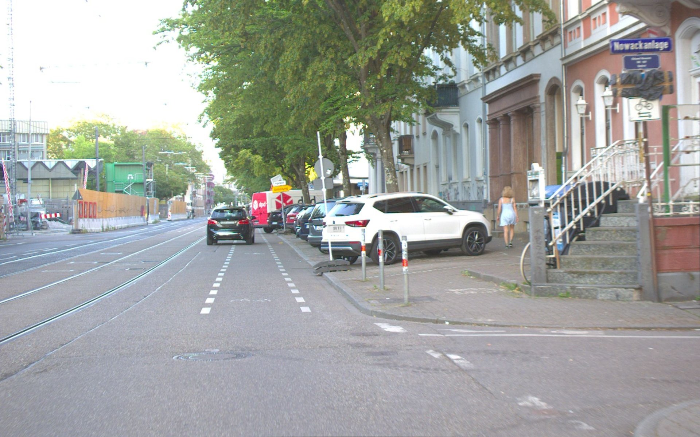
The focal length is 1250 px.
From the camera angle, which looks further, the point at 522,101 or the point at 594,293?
the point at 522,101

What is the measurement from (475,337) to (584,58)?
61.3 feet

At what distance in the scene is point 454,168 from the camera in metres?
52.8

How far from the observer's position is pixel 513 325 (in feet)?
48.2

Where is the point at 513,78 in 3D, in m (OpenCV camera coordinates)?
(5.35, -4.34, 40.18)

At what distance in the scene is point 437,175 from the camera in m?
58.3

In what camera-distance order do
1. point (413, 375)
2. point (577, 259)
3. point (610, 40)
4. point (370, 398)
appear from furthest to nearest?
point (610, 40) > point (577, 259) > point (413, 375) > point (370, 398)

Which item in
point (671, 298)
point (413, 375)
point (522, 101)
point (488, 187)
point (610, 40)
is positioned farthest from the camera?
point (488, 187)

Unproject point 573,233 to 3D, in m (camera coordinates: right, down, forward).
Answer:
(3.18, 0.28, 17.59)

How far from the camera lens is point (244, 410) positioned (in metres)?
8.96

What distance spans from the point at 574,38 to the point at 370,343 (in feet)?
67.4

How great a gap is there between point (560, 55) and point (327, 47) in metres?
6.40

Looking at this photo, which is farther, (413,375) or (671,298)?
(671,298)

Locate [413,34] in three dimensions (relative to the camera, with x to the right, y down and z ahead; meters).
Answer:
(1.48, -4.03, 28.08)

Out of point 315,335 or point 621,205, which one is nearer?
point 315,335

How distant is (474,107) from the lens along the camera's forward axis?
155 ft

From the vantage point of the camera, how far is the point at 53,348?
13.2 meters

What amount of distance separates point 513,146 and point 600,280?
23.5m

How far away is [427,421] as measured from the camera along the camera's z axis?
8531 mm

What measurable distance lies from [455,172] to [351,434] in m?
45.1

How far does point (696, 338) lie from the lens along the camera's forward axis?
13.4 m

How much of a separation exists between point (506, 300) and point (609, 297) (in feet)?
4.86

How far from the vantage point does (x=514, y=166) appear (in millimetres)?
40068
